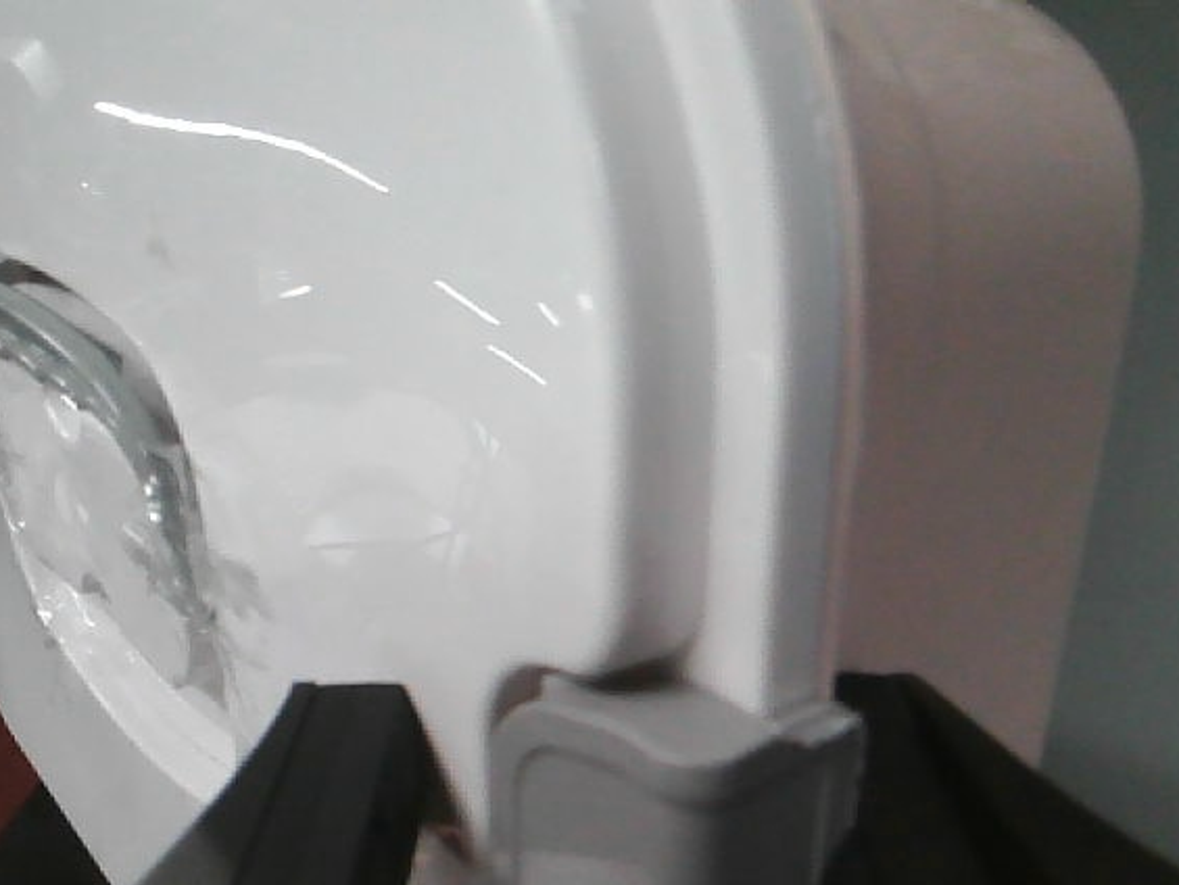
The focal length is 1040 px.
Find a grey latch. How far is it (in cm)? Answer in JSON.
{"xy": [668, 823], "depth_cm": 7.7}
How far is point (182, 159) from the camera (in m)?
0.108
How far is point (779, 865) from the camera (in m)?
0.081
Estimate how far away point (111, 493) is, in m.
0.149
